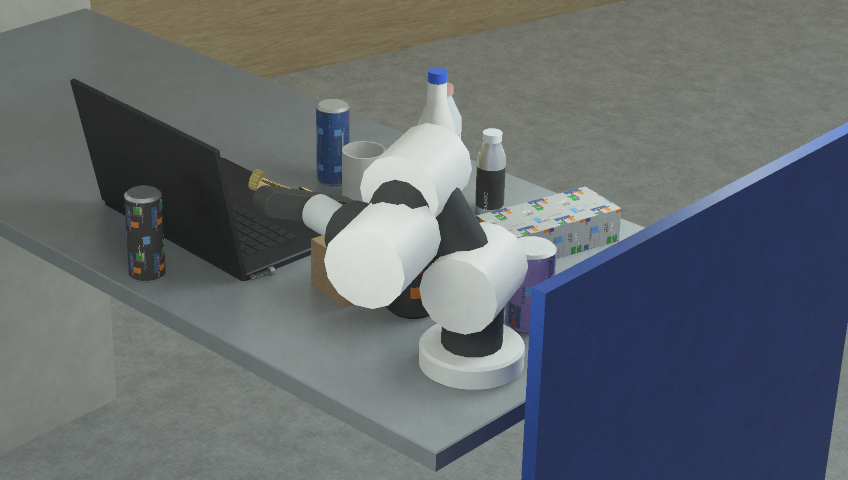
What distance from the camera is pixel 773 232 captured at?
2319 mm

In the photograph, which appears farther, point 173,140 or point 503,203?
point 503,203

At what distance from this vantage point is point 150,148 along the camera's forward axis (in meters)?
2.596

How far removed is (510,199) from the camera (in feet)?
9.367

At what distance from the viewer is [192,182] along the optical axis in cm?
255.1

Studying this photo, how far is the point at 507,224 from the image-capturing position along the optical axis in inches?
104.22

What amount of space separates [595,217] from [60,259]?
802 mm

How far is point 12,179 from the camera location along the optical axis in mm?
2883

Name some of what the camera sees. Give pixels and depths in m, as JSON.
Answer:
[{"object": "bottle", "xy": [490, 173], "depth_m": 2.757}]

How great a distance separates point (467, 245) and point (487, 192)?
495 millimetres

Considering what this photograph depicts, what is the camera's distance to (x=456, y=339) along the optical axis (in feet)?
7.663

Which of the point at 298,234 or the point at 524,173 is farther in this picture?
the point at 524,173

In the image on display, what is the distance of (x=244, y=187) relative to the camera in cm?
284.6

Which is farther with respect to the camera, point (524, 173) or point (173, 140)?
point (524, 173)

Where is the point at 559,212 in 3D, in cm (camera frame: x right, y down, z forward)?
(20.4, -4.1, 268.7)

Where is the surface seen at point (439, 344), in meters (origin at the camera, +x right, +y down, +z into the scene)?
(0.021, 0.139, 2.370)

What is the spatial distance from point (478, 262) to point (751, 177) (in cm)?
36.0

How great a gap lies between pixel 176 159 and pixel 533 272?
21.37 inches
